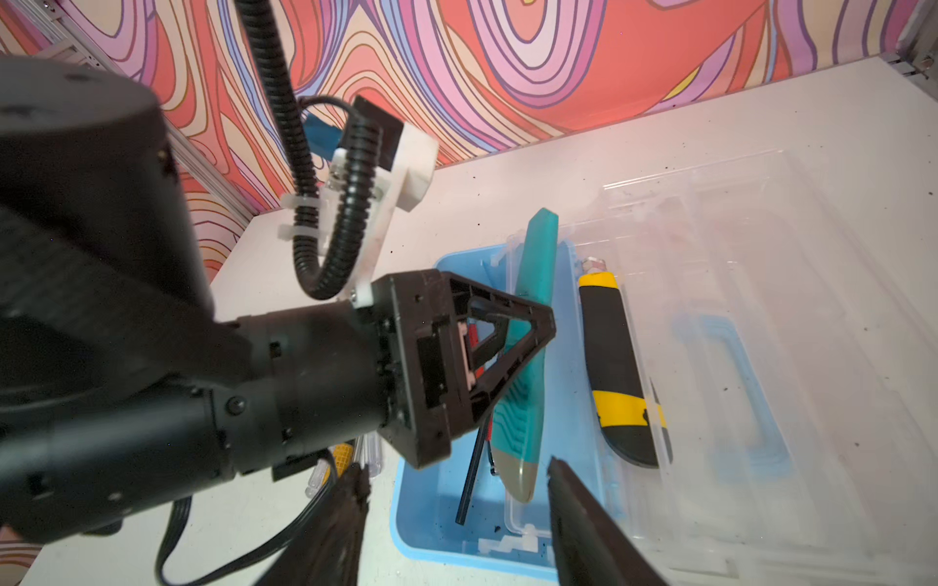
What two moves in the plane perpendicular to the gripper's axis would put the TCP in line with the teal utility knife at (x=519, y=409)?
right: 3.8 cm; down: 4.2 cm
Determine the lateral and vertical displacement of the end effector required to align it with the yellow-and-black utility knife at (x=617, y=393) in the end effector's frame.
right: 11.4 cm; down: 6.8 cm
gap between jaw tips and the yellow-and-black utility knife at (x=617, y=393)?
16.9 cm
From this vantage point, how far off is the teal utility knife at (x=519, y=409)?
17.2 cm
